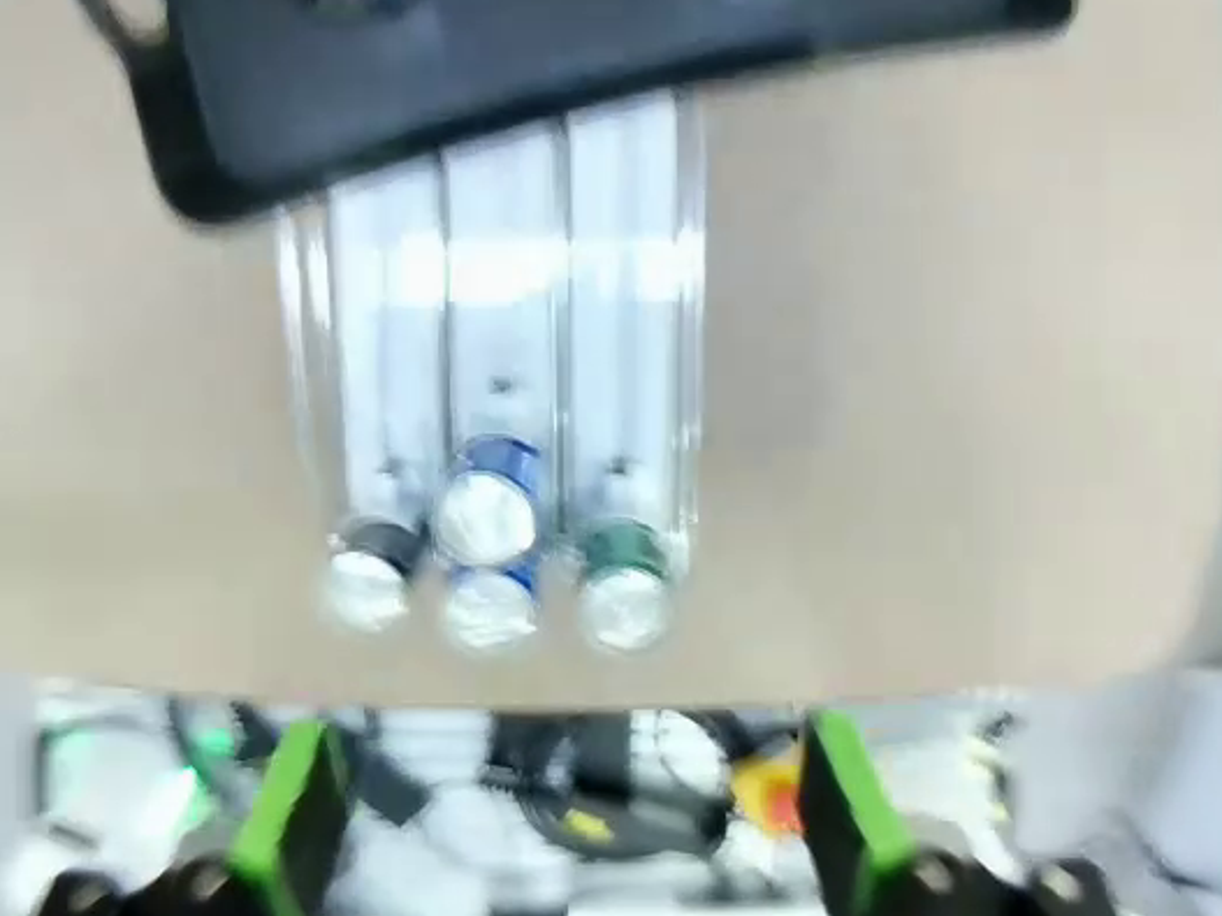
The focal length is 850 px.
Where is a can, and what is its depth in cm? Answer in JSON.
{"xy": [485, 518], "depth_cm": 42.3}
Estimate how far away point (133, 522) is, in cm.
57.3
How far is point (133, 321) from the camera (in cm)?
52.9
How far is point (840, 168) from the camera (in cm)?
50.6
